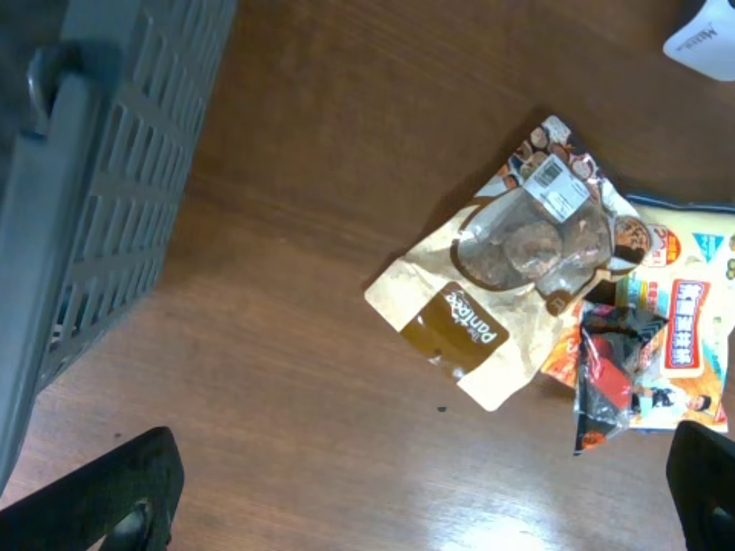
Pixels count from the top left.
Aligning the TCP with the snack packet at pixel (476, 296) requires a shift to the right.
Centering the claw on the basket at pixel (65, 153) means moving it 0.103 meters left and 0.042 meters up.
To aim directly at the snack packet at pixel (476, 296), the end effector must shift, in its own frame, down.
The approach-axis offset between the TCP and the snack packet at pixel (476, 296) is 0.296 meters.
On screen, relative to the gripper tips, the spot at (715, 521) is lower.
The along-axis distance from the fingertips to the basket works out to 0.070 meters.
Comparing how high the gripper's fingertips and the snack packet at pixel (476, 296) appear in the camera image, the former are lower.
